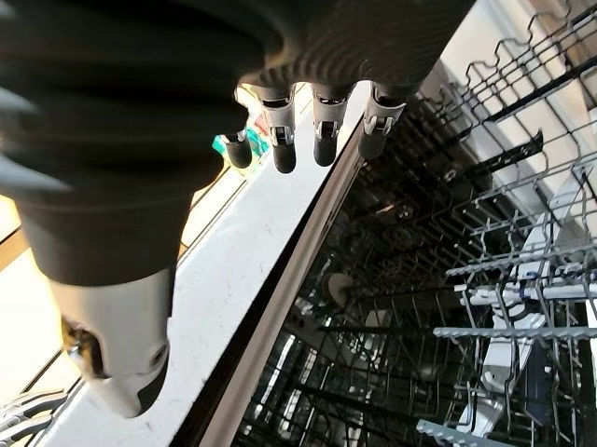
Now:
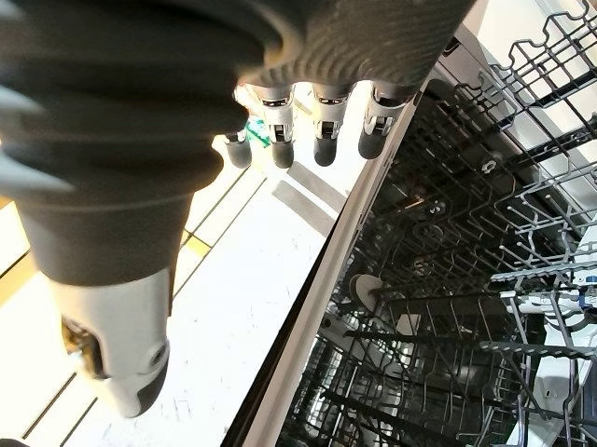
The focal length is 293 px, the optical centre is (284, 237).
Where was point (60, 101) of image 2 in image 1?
on the gripper
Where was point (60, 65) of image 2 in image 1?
on the gripper
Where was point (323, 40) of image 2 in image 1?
on the gripper
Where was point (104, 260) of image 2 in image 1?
on the gripper
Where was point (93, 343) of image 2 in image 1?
on the gripper
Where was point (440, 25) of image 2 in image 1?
on the gripper
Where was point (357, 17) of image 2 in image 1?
on the gripper
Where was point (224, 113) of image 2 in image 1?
on the gripper
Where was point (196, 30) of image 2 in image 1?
on the gripper
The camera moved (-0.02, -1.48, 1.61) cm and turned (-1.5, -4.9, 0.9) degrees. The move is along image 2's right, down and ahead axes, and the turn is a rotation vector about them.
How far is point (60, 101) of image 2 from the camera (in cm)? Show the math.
Same point in image 1: it moves with the camera, so can't triangulate
Estimated depth ≈ 4.0 cm
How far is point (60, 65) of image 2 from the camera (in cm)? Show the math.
Same point in image 1: it moves with the camera, so can't triangulate
Estimated depth ≈ 3.9 cm
